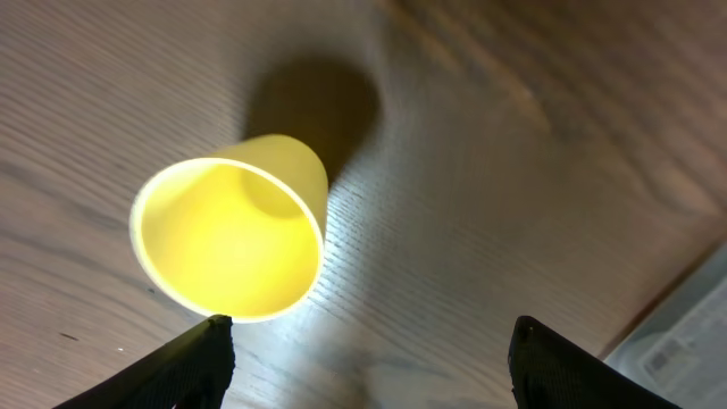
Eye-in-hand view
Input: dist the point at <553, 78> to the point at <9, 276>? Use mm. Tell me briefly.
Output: The distance separating the point at <553, 78> and the point at <9, 276> is roughly 388 mm.
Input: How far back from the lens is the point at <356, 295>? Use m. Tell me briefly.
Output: In camera coordinates, the point at <356, 295> has a depth of 0.257 m.
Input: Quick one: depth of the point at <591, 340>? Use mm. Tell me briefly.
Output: The z-distance from the camera to the point at <591, 340> is 260 mm.
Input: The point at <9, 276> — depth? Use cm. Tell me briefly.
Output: The range from the camera to the point at <9, 276> is 26.8 cm.
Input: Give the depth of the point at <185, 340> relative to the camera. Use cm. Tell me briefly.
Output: In this image, the depth of the point at <185, 340> is roughly 7.7 cm.
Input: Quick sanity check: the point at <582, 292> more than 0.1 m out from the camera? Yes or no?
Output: yes
